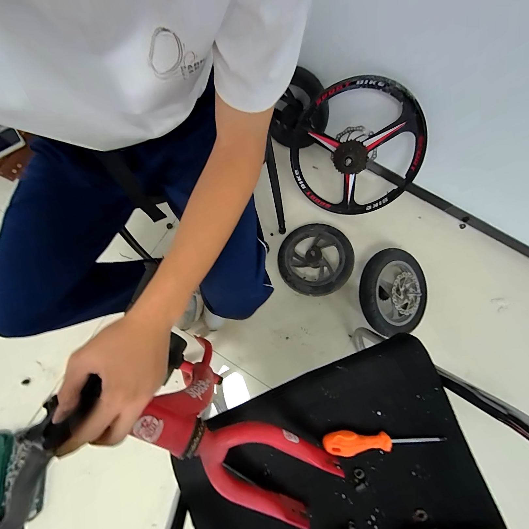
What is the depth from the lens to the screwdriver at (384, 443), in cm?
37.7
